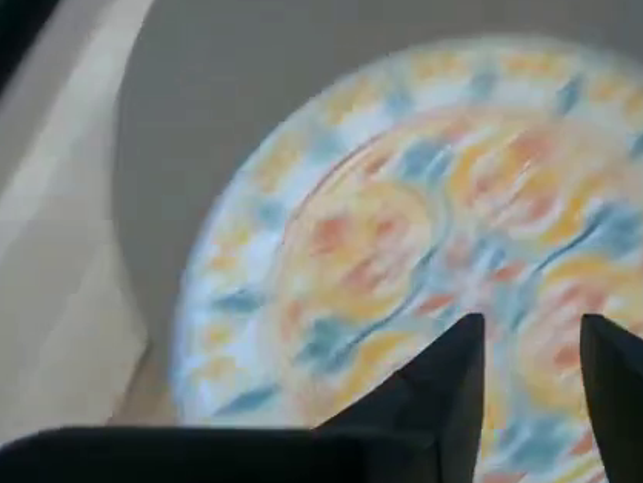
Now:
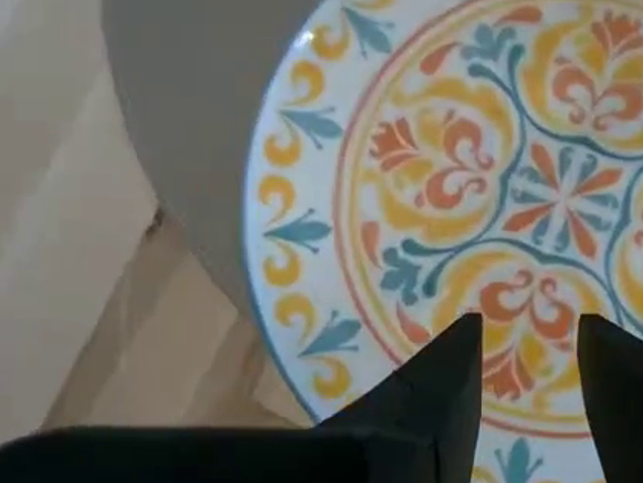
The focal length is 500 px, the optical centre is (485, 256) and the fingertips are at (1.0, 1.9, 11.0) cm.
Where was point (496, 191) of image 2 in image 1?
[413, 277]
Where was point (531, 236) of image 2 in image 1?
[440, 318]
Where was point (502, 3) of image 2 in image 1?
[438, 122]
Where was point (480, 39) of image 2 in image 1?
[417, 149]
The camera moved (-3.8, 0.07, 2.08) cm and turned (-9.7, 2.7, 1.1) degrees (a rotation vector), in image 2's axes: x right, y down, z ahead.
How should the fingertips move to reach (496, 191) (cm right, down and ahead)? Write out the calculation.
Same point in image 1: (413, 277)
Lens distortion: small
With the camera's turn undone = (413, 277) rotated by (9.7, -2.7, -1.1) degrees = (388, 193)
Shift in x = 388 - 496 = -108 px
Pixels from centre = 388 - 485 = -97 px
Depth = (focal length × move right - pixels from centre × move ahead) / shift = (500 × (-3.8) - (-97) × 2.08) / (-108) = (-1900 - (-201.76)) / (-108) = -1698.24 / (-108) = 15.7 cm
Right of the camera = (x - centre x) × depth / focal length = (496 - 485) × 15.7 / 500 = 0.3 cm
Down from the camera = (y - centre y) × depth / focal length = (191 - 256) × 15.7 / 500 = -2.0 cm
Offset = (right, down, depth) - fingertips = (0.3, -2.0, 15.7) - (1.0, 1.9, 11.0) = (-0.7, -3.9, 4.7) cm
Would the fingertips close on that exact spot? no
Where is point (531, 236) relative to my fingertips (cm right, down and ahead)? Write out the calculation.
Same point in image 1: (440, 318)
Lens distortion: small
With the camera's turn undone = (440, 318) rotated by (9.7, -2.7, -1.1) degrees = (417, 234)
Shift in x = 417 - 531 = -114 px
Pixels from centre = 417 - 485 = -68 px
Depth = (focal length × move right - pixels from centre × move ahead) / shift = (500 × (-3.8) - (-68) × 2.08) / (-114) = (-1900 - (-141.44)) / (-114) = -1758.56 / (-114) = 15.4 cm
Right of the camera = (x - centre x) × depth / focal length = (531 - 485) × 15.4 / 500 = 1.4 cm
Down from the camera = (y - centre y) × depth / focal length = (236 - 256) × 15.4 / 500 = -0.6 cm
Offset = (right, down, depth) - fingertips = (1.4, -0.6, 15.4) - (1.0, 1.9, 11.0) = (0.4, -2.5, 4.4) cm
Would the fingertips close on that exact spot? no
